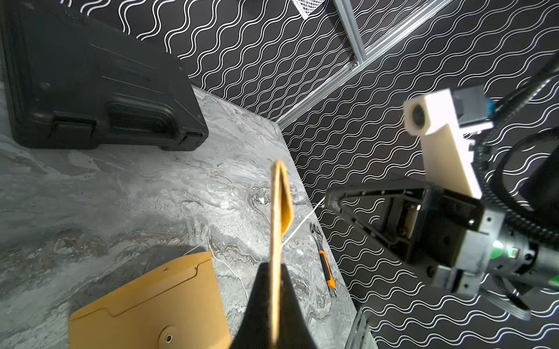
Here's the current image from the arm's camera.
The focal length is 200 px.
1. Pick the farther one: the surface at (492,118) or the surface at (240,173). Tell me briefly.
Looks like the surface at (240,173).
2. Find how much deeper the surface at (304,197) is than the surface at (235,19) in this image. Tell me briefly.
Around 10.9 in deeper.
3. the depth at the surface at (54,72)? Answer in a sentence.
I'd estimate 8.4 in.
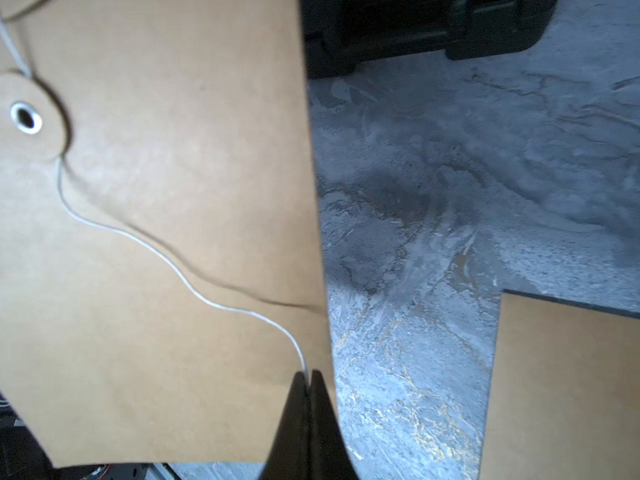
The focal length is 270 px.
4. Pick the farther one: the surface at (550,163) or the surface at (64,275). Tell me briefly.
Looks like the surface at (550,163).
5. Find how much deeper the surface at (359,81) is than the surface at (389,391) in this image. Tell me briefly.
Around 2.2 in deeper.
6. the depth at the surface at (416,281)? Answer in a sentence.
I'd estimate 9.9 in.
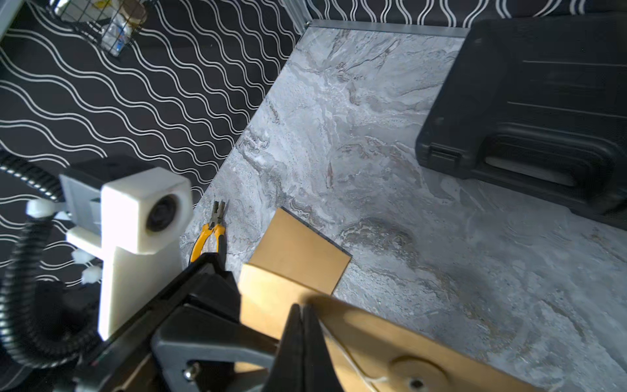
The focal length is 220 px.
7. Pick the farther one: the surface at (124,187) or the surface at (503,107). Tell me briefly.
Looks like the surface at (503,107).
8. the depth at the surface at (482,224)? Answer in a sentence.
I'd estimate 11.0 in.
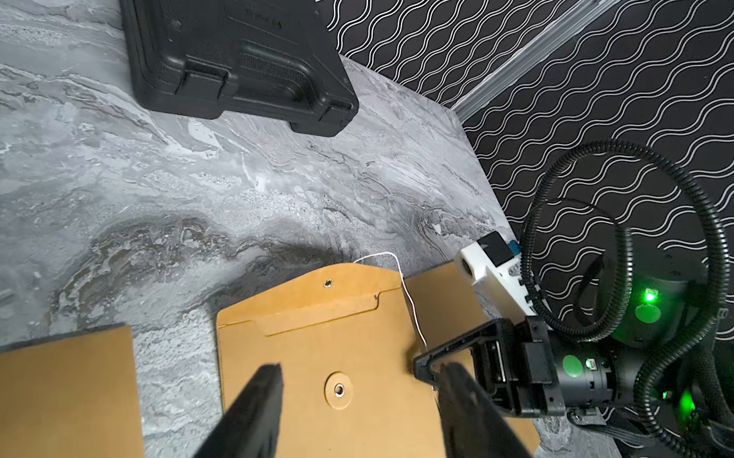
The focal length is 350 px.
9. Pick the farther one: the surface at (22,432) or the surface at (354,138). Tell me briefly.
Looks like the surface at (354,138).
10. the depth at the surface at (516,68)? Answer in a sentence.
I'd estimate 31.0 in.
